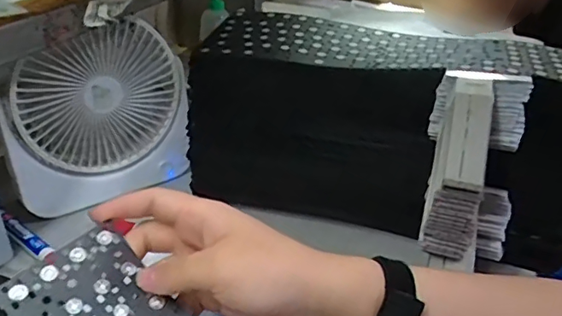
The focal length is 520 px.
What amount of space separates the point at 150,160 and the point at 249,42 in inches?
6.80

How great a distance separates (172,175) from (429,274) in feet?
1.173

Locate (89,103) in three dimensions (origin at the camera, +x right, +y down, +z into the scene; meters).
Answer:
(-0.190, -0.054, 0.520)

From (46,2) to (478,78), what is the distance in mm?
334

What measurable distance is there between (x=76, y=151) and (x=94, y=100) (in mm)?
56

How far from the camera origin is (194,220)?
329 mm

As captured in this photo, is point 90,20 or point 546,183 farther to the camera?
point 546,183

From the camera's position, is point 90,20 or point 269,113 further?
point 269,113

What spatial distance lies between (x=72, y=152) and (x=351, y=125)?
281 millimetres

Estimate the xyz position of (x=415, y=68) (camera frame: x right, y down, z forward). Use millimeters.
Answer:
(118, -79, 461)

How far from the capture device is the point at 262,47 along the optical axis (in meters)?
0.521

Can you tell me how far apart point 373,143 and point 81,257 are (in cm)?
28.1

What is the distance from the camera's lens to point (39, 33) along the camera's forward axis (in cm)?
35.3

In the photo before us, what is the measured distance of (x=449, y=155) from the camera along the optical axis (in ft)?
1.312

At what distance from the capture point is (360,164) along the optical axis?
1.657ft

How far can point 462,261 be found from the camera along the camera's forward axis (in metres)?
0.410

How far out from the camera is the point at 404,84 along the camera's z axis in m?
0.458

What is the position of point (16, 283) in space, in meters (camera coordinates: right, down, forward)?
(-0.152, 0.073, 0.302)

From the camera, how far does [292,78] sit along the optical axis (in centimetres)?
49.6

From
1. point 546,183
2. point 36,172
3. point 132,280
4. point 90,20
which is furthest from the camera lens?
point 36,172

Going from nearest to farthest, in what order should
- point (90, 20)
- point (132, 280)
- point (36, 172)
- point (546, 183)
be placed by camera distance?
point (132, 280) → point (90, 20) → point (546, 183) → point (36, 172)

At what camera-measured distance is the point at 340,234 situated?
0.557 meters
